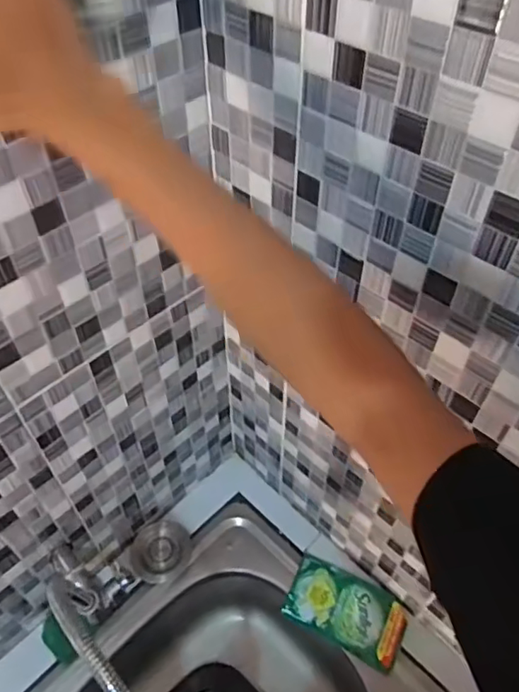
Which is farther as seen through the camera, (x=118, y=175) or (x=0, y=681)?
(x=0, y=681)

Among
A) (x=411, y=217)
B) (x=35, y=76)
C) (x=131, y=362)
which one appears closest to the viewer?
(x=35, y=76)

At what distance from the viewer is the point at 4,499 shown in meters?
0.541

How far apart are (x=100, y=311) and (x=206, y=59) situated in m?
0.228

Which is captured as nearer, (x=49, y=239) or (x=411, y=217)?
(x=411, y=217)

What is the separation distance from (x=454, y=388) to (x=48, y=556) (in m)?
0.510

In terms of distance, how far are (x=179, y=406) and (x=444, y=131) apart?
0.469 meters

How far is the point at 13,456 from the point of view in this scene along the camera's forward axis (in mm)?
516

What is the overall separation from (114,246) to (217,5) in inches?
7.82

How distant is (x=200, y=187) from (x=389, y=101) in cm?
12.7

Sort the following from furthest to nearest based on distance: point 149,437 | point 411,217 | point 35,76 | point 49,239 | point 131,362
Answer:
1. point 149,437
2. point 131,362
3. point 49,239
4. point 411,217
5. point 35,76

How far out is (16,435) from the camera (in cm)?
50.4

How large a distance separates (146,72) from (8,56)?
127 millimetres

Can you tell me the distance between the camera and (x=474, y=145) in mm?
314

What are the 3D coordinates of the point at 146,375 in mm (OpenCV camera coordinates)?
(-125, 33, 606)

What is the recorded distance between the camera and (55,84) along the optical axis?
300 millimetres

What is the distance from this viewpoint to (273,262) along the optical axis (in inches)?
13.36

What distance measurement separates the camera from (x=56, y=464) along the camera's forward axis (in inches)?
22.49

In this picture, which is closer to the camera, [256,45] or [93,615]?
[256,45]

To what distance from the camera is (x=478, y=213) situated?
1.103 feet

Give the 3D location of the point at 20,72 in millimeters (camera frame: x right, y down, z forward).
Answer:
(-129, -147, 293)

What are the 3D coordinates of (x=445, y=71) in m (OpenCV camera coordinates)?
(0.101, -0.150, 0.301)

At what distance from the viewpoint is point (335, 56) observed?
34.5cm
